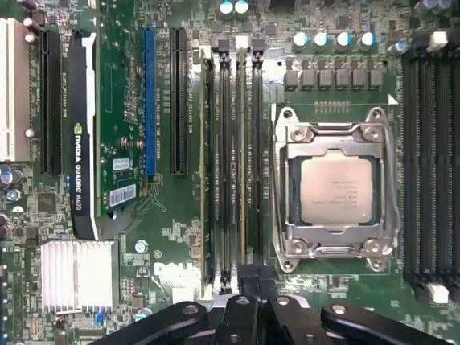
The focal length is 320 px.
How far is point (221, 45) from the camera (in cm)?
18.2
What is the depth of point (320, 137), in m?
0.195
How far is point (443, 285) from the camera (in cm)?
18.6
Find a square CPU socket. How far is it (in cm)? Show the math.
Position in the image: (337, 180)
Edges: (299, 187), (373, 187)
Apparent size = 373 - 299 = 74 px
Physical size ≈ 4.5 cm
Distance from the camera = focal length × physical size / apparent size = 320 × 4.5 / 74 = 19.5 cm
